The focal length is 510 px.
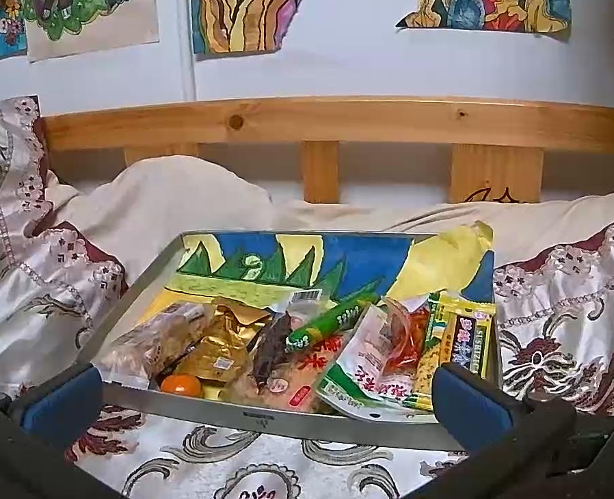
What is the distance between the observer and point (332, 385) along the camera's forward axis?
1.141 ft

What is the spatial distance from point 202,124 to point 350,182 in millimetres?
208

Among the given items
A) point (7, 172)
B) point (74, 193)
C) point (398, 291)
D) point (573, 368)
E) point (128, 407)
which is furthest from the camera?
point (74, 193)

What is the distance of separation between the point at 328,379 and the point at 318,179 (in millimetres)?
347

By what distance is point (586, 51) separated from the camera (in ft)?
1.867

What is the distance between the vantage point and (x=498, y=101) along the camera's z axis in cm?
56.4

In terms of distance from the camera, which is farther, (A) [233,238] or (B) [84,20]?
(B) [84,20]

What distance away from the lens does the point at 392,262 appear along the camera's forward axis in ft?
1.754

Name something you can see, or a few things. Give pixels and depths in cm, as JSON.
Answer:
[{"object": "yellow pack", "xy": [460, 333], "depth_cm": 37.7}, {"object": "green stick", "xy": [330, 320], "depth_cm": 43.9}, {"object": "shallow grey tray", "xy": [262, 415], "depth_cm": 35.7}, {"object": "gold pack", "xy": [224, 354], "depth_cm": 42.5}, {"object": "red-and-white bag", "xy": [375, 368], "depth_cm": 37.1}, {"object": "small orange", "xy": [181, 385], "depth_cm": 39.1}]

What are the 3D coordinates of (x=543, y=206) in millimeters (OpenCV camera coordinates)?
(273, -49, 544)

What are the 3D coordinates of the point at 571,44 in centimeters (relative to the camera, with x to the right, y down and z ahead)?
(35.3, -26.6, 57.1)

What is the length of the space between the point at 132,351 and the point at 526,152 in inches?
19.37

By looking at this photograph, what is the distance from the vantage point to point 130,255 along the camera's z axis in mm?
571

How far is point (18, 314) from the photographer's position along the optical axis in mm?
436

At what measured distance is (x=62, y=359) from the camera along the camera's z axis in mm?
447

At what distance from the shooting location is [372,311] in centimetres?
43.4

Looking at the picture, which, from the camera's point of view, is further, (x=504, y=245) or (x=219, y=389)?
(x=504, y=245)

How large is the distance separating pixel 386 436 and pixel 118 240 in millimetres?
392
